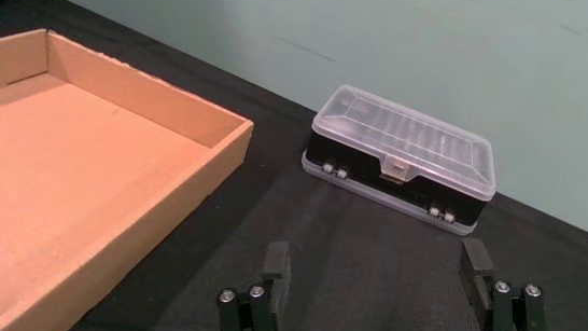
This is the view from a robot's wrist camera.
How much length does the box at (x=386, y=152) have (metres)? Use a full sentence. Measured along its longest side, the box at (x=386, y=152) is about 0.153m.
